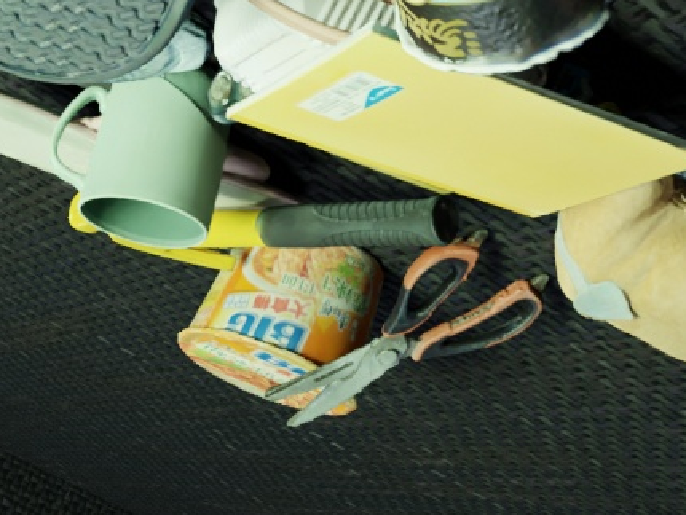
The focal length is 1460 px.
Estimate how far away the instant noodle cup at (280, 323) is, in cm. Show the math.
Edge pixels: (178, 334), (369, 334)
Actual size parallel to the image plane ≈ 15.2 cm
Size in the image = 369 - 178 = 191 px
Depth = focal length * actual size / size in the image = 1460 * 15.2 / 191 = 116.2 cm
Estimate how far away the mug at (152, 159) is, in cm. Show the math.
Edge pixels: (152, 77), (152, 246)
Actual size parallel to the image plane ≈ 11.0 cm
Size in the image = 246 - 77 = 169 px
Depth = focal length * actual size / size in the image = 1460 * 11.0 / 169 = 95.0 cm
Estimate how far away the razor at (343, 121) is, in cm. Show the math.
Edge pixels: (231, 107), (482, 195)
Actual size parallel to the image plane ≈ 16.2 cm
Size in the image = sqrt((482 - 231)^2 + (195 - 107)^2) = 266 px
Depth = focal length * actual size / size in the image = 1460 * 16.2 / 266 = 88.9 cm
